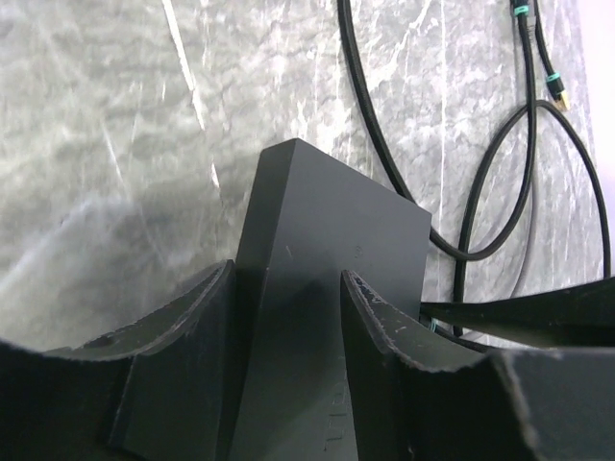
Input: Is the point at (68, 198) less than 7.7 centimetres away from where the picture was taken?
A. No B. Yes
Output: A
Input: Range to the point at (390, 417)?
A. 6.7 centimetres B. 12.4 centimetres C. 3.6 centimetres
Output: A
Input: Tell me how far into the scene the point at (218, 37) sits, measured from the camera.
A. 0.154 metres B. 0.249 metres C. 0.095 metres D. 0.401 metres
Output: A
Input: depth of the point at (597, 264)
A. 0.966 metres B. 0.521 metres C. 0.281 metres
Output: B
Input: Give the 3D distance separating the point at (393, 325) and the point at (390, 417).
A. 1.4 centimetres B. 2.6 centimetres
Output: B
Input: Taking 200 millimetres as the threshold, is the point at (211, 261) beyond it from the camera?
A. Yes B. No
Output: B
